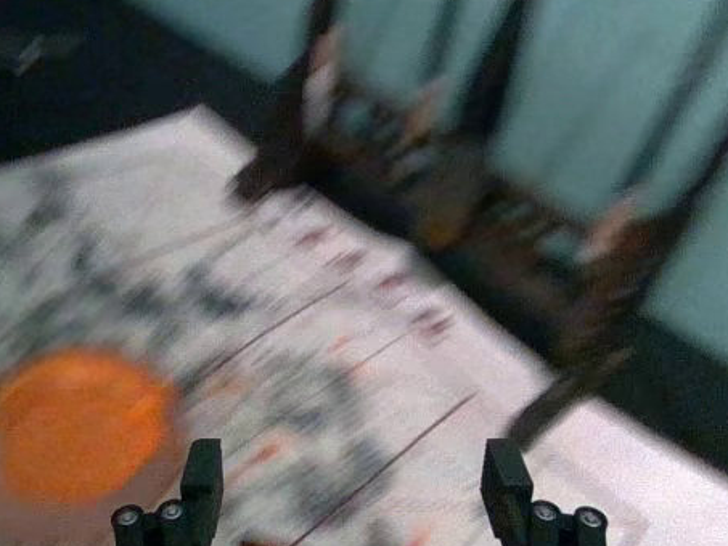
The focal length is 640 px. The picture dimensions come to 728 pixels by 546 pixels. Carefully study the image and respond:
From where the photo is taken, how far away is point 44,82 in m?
0.538

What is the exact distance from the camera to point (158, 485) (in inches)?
10.64

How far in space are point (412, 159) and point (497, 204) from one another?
6.1 cm

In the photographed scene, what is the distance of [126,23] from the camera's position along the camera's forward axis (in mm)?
667

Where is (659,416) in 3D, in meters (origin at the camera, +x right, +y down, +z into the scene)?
(0.166, 0.081, 0.367)

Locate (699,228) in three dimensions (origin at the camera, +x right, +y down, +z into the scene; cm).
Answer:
(20.8, -2.8, 40.4)

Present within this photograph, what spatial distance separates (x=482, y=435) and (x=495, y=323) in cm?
8.8

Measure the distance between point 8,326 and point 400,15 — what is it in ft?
1.195

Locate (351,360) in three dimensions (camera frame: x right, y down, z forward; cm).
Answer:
(-0.7, 4.8, 35.0)

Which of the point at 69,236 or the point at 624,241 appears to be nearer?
the point at 624,241

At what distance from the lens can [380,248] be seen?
0.429 meters

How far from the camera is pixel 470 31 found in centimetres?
45.5

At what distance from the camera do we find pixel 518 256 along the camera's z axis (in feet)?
1.151

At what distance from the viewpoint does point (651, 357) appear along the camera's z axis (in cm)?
40.5

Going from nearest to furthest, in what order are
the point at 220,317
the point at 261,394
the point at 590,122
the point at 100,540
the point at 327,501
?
the point at 100,540, the point at 327,501, the point at 261,394, the point at 220,317, the point at 590,122

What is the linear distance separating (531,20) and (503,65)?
0.073 feet

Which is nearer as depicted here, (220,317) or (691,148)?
(220,317)

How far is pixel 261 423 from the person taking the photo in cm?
31.1

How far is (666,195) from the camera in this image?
40.8cm

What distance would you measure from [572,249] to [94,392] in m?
0.325

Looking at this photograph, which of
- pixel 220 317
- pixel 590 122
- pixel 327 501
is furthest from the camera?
pixel 590 122

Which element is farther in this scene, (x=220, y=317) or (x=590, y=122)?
(x=590, y=122)

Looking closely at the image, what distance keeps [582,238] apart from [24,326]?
11.62 inches
